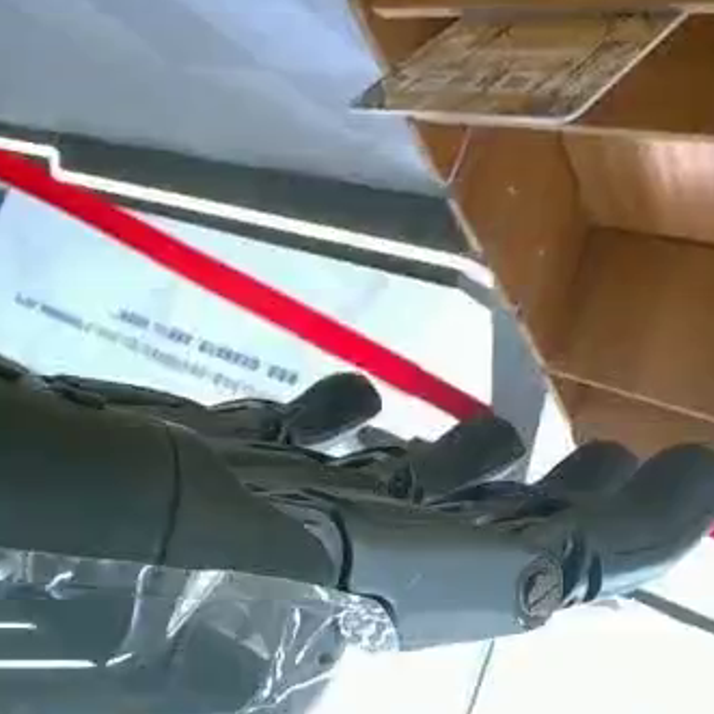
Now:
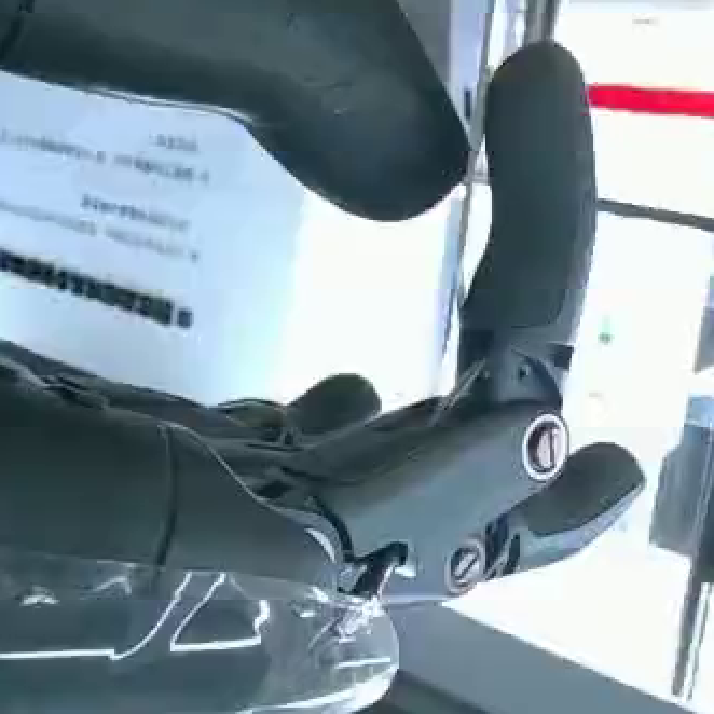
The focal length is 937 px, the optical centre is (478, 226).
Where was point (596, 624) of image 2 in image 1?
out of view
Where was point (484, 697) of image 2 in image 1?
out of view
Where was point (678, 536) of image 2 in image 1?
out of view
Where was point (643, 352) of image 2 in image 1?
out of view
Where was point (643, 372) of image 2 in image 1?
out of view
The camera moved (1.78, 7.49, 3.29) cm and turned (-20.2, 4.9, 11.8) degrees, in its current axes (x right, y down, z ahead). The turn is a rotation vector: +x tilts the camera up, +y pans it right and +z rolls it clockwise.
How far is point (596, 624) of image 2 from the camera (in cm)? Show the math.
Same point in image 1: out of view, so can't triangulate
Depth by eye ≈ 339.7 cm
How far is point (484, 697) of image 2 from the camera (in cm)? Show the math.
Same point in image 1: out of view, so can't triangulate
Depth by eye ≈ 325.0 cm
